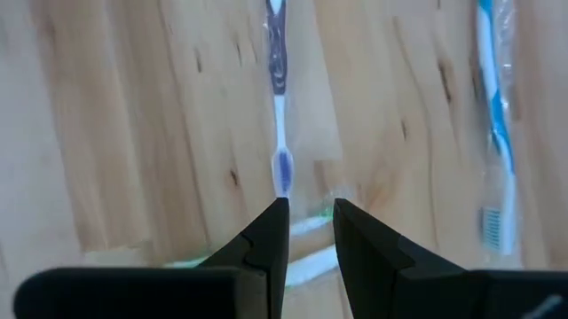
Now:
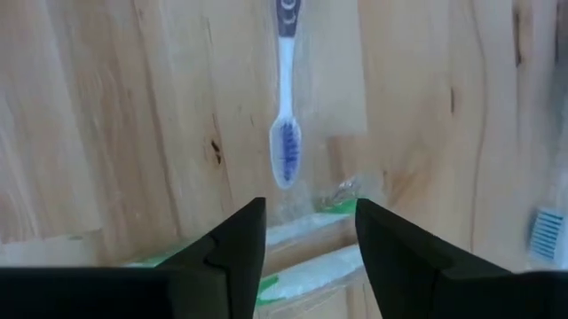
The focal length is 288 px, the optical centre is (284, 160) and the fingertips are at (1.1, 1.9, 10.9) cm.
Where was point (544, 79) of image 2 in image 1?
[469, 112]
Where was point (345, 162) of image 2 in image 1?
[328, 179]
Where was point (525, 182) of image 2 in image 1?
[470, 187]
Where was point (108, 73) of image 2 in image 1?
[159, 130]
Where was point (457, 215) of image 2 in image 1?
[420, 217]
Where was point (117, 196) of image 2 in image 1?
[163, 216]
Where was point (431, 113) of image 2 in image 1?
[389, 140]
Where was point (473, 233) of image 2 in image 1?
[435, 230]
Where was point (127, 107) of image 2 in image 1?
[171, 150]
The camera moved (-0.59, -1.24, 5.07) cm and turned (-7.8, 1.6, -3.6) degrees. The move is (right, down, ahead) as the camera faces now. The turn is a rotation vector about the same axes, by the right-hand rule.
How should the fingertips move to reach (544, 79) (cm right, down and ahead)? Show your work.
Match in image 1: (469, 112)
Lens distortion: small
With the camera's turn undone = (469, 112) rotated by (7.8, -1.6, 3.6) degrees = (467, 84)
Shift in x = 467 - 544 = -77 px
Pixels from centre = 467 - 284 = 183 px
Depth = (focal length * move right - pixels from centre * move ahead) / shift = (288 * (-0.59) - 183 * 5.07) / (-77) = (-169.92 - 927.81) / (-77) = -1097.73 / (-77) = 14.3 cm
Right of the camera ≈ 13.1 cm
Down from the camera ≈ -4.1 cm
From the fingertips = (right, down, depth) - fingertips = (13.1, -4.1, 14.3) - (1.1, 1.9, 10.9) = (12.0, -6.0, 3.4) cm
Between the fingers? no
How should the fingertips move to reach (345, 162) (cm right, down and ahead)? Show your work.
Match in image 1: (328, 179)
Lens distortion: small
With the camera's turn undone = (328, 179) rotated by (7.8, -1.6, 3.6) degrees = (320, 142)
Shift in x = 320 - 345 = -25 px
Pixels from centre = 320 - 284 = 36 px
Depth = (focal length * move right - pixels from centre * move ahead) / shift = (288 * (-0.59) - 36 * 5.07) / (-25) = (-169.92 - 182.52) / (-25) = -352.44 / (-25) = 14.1 cm
Right of the camera = (x - centre x) * depth / focal length = (345 - 284) * 14.1 / 288 = 3.0 cm
Down from the camera = (y - centre y) * depth / focal length = (162 - 160) * 14.1 / 288 = 0.1 cm
From the fingertips = (right, down, depth) - fingertips = (3.0, 0.1, 14.1) - (1.1, 1.9, 10.9) = (1.9, -1.8, 3.2) cm
Between the fingers? no
